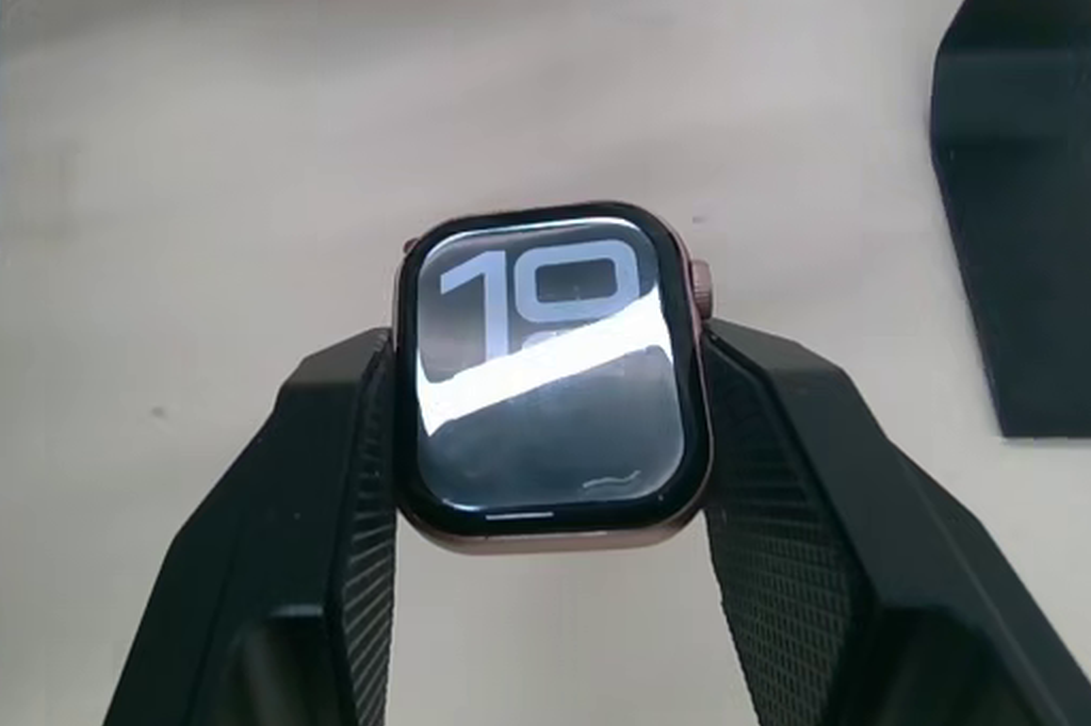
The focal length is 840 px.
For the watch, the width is 31 millimetres.
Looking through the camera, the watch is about 88 millimetres away.
